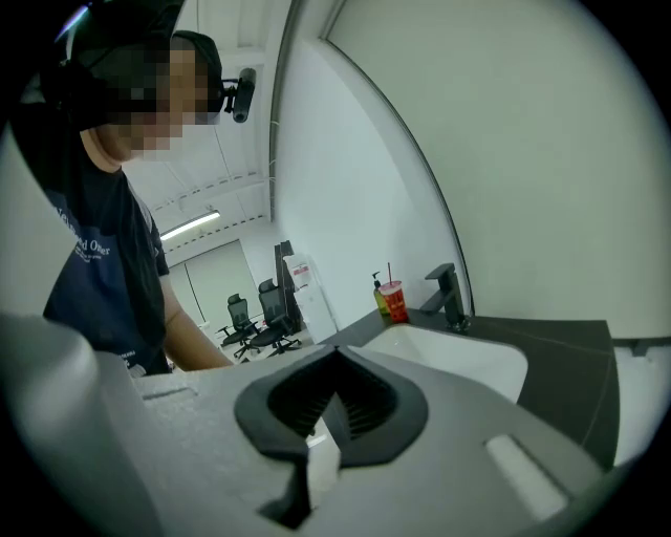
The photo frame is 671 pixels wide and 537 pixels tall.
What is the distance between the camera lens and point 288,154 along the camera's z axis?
4.421 feet

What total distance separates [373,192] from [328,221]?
1.764ft

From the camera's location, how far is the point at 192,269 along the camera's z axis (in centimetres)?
310.9

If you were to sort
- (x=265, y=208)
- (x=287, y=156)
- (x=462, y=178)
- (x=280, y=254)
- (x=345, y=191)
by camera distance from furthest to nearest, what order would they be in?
(x=265, y=208), (x=280, y=254), (x=287, y=156), (x=345, y=191), (x=462, y=178)

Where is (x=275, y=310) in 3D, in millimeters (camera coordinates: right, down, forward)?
(-904, 626, 2187)

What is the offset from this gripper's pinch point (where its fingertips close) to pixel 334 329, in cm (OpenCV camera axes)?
(-2.1, 73.9, 184.8)

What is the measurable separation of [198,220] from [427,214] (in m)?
3.014

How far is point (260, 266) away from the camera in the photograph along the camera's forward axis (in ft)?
12.146

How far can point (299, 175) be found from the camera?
1.315 m

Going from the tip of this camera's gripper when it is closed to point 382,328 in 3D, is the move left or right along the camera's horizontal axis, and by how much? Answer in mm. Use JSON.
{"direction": "right", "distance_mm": 174}

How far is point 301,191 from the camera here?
54.90 inches

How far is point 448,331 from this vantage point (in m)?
0.370

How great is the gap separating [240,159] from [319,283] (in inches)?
80.41

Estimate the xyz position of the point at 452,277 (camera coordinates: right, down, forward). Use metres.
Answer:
(0.294, 0.024, 0.353)

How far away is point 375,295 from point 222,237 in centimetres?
415.8

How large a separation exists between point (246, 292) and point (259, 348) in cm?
161.2

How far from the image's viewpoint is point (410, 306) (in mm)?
671

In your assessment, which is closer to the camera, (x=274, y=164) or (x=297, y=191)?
(x=297, y=191)

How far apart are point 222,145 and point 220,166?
0.389 metres

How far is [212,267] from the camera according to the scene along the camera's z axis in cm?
331.2

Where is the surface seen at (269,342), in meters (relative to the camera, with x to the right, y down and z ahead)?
(-0.835, 0.924, 1.781)

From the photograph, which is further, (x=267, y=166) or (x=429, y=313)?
(x=267, y=166)

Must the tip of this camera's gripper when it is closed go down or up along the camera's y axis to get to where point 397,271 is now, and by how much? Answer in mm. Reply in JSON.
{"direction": "up", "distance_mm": 40}

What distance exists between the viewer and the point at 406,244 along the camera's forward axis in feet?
1.910

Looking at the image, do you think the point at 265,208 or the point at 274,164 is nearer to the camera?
the point at 274,164

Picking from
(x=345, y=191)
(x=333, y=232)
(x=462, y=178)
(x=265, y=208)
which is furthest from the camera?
(x=265, y=208)

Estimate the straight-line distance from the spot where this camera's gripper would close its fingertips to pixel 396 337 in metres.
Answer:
0.484
